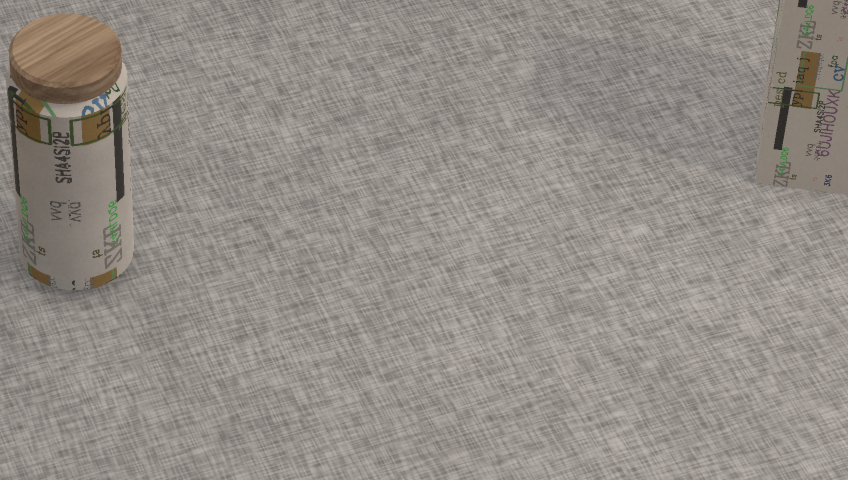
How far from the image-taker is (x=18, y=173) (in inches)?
61.02

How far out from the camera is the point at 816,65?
5.296ft

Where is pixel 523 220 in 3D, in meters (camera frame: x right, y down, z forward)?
(0.056, -0.011, 1.653)

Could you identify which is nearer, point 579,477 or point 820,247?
point 579,477

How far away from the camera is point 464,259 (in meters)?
1.63

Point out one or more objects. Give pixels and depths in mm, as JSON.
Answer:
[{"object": "jar", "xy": [70, 151], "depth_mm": 1520}]

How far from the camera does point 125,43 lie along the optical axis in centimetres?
174.5

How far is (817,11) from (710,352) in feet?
0.63

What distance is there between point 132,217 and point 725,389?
33.1 cm

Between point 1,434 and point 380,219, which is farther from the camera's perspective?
point 380,219

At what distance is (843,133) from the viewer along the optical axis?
5.399 ft

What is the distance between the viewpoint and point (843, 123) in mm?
1641

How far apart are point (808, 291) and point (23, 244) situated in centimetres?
42.8

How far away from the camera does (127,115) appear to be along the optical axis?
5.049 feet

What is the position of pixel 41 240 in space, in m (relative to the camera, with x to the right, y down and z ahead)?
(-0.203, 0.000, 1.570)

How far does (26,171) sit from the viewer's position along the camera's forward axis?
154.1 cm

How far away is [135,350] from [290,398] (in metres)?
0.09
